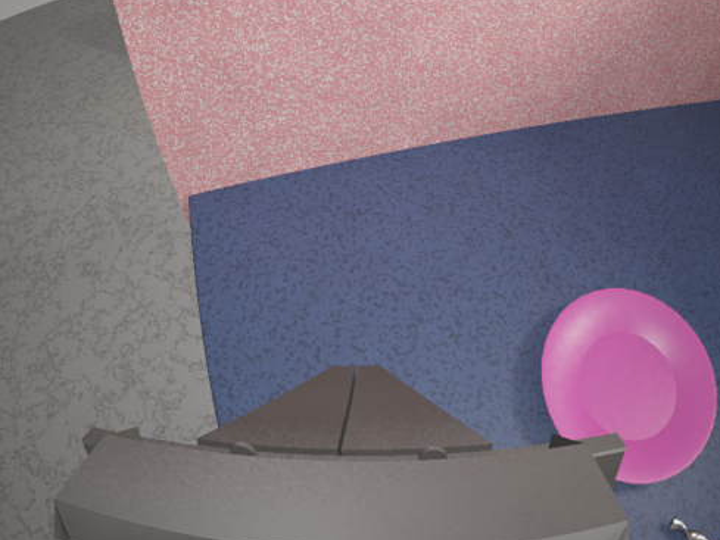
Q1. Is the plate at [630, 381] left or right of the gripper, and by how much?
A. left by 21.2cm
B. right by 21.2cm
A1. B.

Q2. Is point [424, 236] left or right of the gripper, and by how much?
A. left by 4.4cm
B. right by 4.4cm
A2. B.

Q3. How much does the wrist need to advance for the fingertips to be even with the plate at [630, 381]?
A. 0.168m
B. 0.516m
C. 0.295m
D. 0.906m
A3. A.

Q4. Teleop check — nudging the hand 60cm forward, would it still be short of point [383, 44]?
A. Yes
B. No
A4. B.

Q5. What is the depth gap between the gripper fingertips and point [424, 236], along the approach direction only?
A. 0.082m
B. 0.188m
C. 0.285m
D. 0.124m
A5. C.

